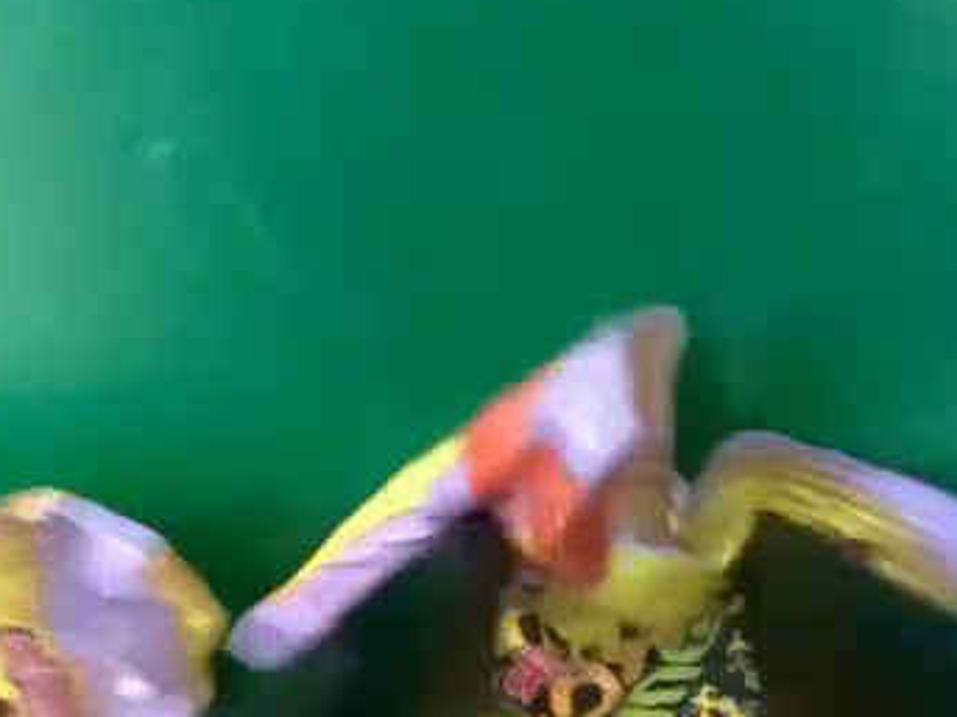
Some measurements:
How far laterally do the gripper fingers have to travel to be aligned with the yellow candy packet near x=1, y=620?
Left by 77 millimeters.
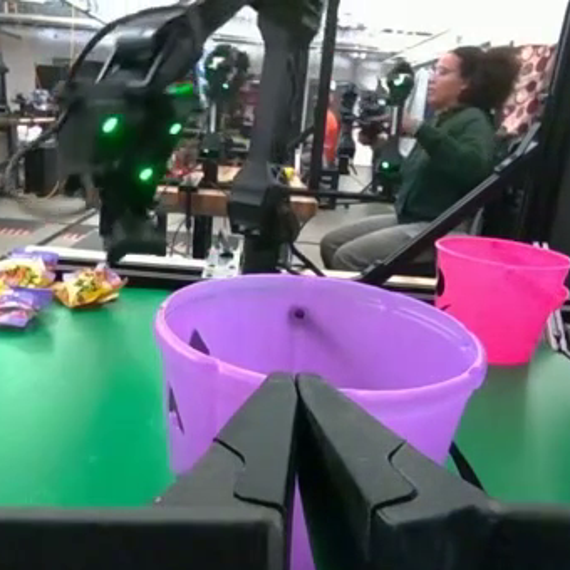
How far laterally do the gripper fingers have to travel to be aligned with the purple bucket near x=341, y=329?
Right by 52 millimeters.
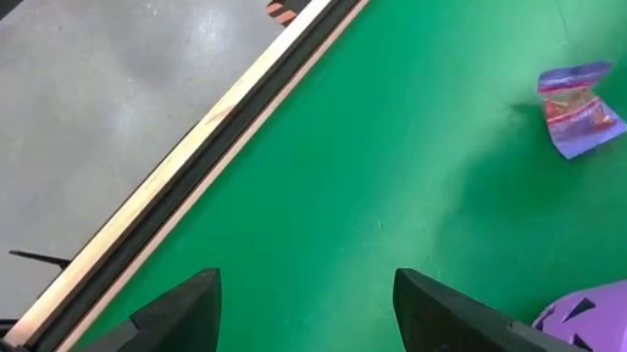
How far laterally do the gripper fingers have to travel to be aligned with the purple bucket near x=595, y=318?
Right by 209 millimeters.
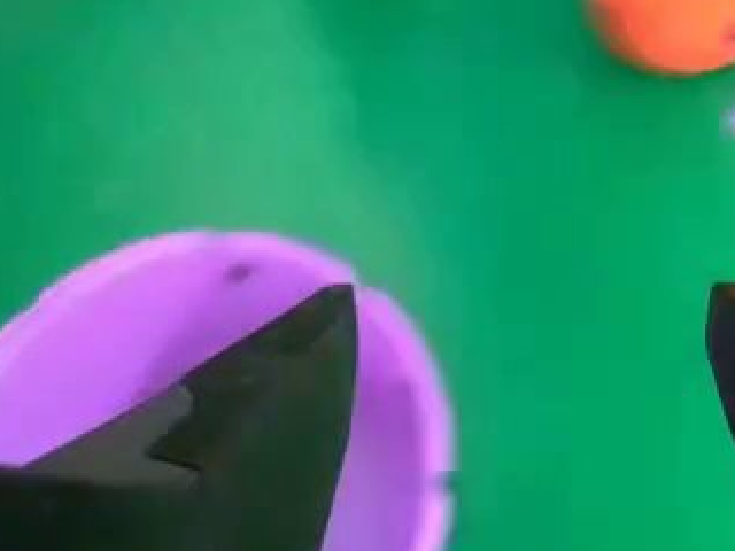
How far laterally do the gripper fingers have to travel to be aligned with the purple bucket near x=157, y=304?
Left by 147 millimeters.
